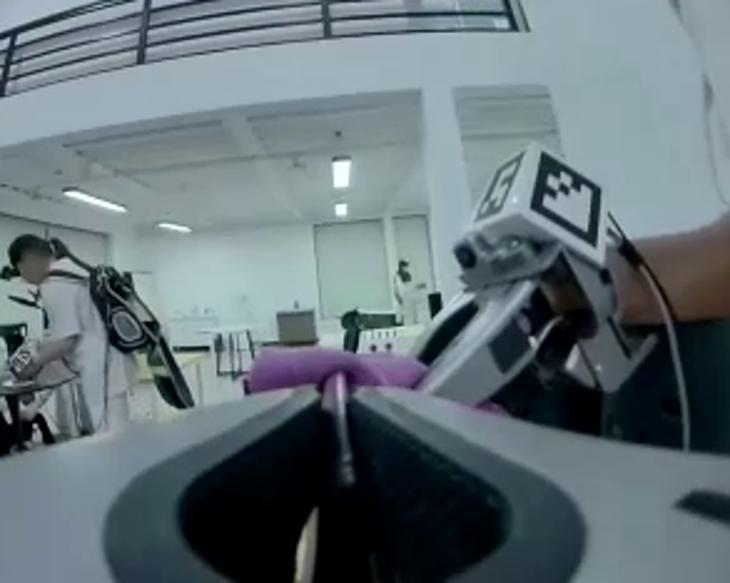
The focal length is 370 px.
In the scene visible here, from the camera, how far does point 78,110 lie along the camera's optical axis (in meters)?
1.986

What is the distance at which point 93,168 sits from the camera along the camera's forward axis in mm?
2916

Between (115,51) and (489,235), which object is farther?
(115,51)

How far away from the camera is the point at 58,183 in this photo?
121.99 inches

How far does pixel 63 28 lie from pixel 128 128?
133.1 centimetres

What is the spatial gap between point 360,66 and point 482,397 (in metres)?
2.498

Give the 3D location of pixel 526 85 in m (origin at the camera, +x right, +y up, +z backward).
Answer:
(1.199, 1.418, -2.319)

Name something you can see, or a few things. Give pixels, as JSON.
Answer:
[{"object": "cloth", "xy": [335, 367]}]

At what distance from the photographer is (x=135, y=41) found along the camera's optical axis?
7.014ft

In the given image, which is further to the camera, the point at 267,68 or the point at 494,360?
the point at 267,68

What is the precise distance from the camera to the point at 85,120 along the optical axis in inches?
78.78

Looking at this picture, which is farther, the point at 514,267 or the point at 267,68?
the point at 267,68

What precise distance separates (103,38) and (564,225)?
3.384 m

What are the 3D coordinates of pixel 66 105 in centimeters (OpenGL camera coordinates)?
(-213.9, 122.3, -196.9)

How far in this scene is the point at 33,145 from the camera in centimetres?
199.5

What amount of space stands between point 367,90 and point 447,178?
2.565 feet

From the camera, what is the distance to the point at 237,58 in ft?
6.838

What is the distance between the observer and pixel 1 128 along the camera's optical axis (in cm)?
191.2
